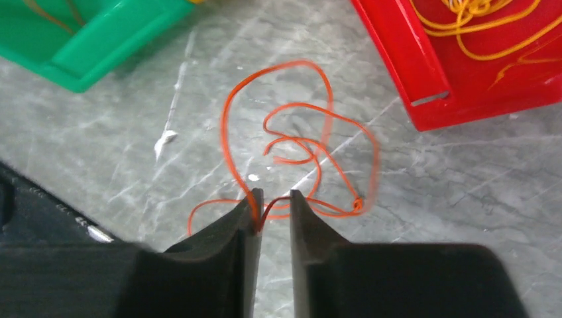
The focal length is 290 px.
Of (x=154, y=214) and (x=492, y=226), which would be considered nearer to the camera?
(x=492, y=226)

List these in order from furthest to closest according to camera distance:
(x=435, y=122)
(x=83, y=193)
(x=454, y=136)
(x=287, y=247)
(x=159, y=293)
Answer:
(x=83, y=193) > (x=287, y=247) > (x=454, y=136) > (x=435, y=122) > (x=159, y=293)

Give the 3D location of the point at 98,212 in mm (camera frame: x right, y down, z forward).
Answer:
(-189, 55, 286)

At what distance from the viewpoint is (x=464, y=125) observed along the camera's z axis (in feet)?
0.567

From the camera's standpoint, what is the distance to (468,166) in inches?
6.99

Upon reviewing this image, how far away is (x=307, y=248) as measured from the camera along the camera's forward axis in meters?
0.073

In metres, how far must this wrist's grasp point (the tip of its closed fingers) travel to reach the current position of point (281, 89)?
0.084

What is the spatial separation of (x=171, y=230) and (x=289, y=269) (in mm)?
114

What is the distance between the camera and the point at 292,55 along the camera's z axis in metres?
0.192

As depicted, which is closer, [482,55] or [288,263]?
[482,55]

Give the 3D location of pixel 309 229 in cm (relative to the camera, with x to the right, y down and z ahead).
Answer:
(0.7, 2.2, 8.9)

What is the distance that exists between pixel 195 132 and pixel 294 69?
9.4cm

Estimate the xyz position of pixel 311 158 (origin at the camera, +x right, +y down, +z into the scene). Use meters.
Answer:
(0.018, 0.000, 0.206)

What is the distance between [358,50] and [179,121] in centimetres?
14.6

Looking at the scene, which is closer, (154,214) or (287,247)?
(287,247)

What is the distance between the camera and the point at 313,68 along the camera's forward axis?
0.190m

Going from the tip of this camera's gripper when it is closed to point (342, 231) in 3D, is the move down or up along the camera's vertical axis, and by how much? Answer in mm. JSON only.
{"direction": "down", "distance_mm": 36}

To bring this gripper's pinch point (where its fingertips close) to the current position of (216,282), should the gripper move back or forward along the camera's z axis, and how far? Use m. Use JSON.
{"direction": "back", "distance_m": 0.098}

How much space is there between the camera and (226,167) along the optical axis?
22.9 centimetres

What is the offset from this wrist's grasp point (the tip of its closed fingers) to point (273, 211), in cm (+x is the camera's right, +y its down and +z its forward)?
(-0.4, 2.4, 7.7)

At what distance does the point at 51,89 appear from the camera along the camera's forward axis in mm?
263

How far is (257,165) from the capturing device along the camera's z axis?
0.723ft

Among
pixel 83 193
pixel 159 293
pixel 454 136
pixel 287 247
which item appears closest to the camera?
pixel 159 293

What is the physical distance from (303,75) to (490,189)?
0.138 m

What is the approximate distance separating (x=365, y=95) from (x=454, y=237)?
112 mm

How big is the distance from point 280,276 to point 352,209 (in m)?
0.088

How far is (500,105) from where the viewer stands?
0.361 feet
